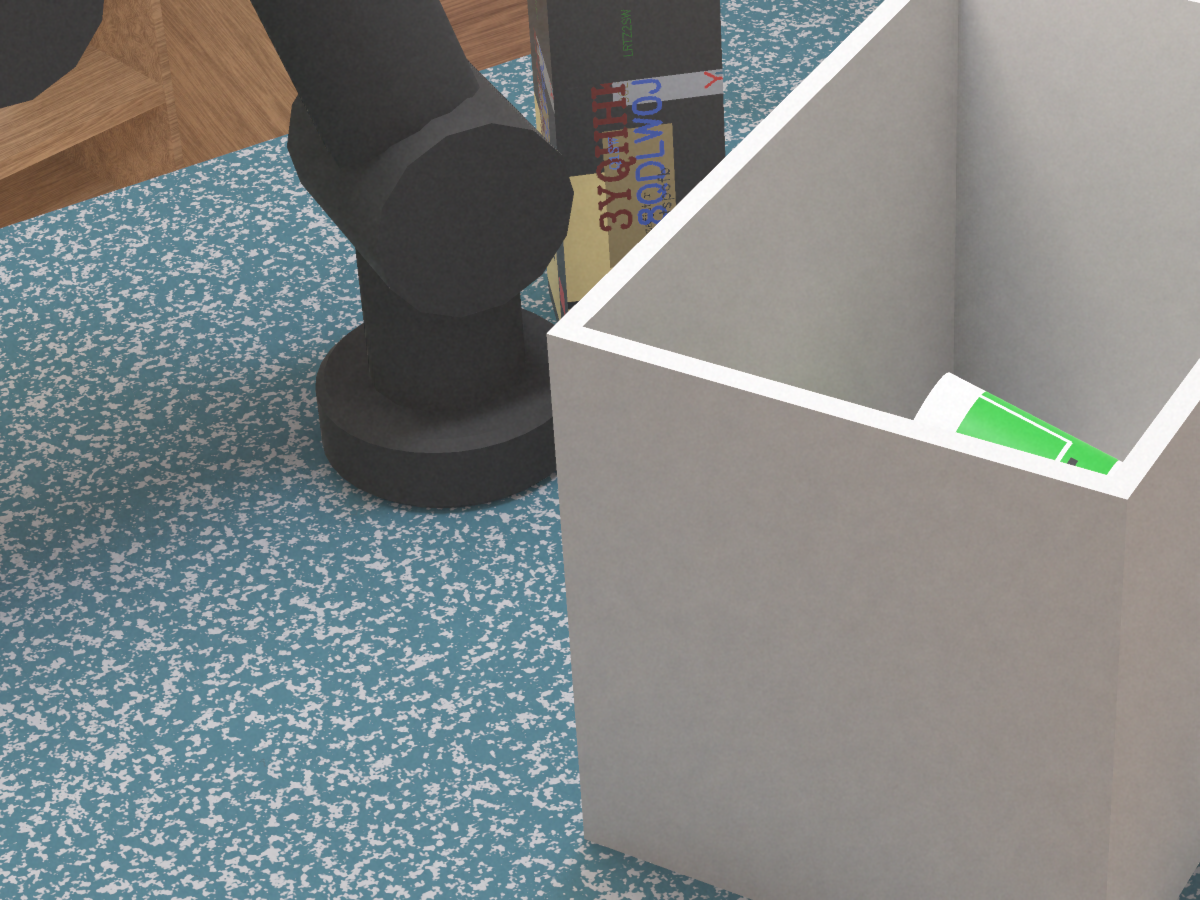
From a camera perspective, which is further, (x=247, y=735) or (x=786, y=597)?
(x=247, y=735)

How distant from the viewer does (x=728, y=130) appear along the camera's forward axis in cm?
158.1

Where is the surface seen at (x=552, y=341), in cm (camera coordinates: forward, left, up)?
(105.4, 1.5, 3.5)

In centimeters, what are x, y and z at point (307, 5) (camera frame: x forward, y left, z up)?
(121.6, 10.8, 16.5)

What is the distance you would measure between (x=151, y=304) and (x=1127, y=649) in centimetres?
61.2

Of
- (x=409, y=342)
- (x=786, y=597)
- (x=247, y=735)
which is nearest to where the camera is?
(x=786, y=597)

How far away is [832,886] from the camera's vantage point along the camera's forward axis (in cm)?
112.8

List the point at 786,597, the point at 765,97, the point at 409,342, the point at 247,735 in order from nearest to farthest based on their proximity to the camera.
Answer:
1. the point at 786,597
2. the point at 247,735
3. the point at 409,342
4. the point at 765,97

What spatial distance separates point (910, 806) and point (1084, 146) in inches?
12.18

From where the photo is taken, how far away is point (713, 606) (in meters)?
1.083

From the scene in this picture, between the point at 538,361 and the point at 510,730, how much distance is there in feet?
0.644

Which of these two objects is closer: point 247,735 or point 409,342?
point 247,735

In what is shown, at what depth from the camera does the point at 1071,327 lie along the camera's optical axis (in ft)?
4.329

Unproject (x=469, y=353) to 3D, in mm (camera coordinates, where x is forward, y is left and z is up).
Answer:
(1329, 53, 39)

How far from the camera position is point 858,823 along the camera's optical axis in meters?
1.104

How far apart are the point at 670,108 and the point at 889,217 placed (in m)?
0.128

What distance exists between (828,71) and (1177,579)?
0.249 meters

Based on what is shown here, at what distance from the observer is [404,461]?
4.370 feet

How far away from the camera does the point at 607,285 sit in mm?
1075

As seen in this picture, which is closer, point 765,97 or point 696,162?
point 696,162

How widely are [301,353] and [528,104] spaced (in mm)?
230

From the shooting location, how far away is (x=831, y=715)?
3.549 ft

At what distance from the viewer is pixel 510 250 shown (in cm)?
129.4
